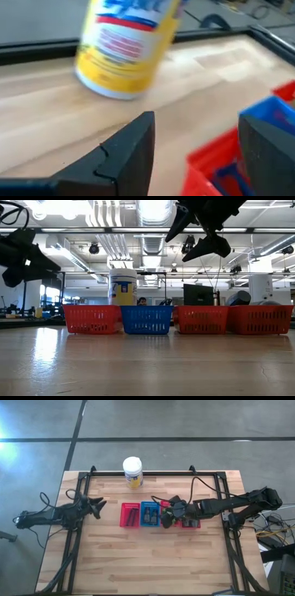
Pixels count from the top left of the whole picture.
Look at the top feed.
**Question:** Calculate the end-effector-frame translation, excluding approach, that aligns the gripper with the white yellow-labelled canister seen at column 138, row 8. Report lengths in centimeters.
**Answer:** 5.0 centimeters to the left, 2.6 centimeters up

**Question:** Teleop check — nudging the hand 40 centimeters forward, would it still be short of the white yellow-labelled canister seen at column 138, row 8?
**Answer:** no

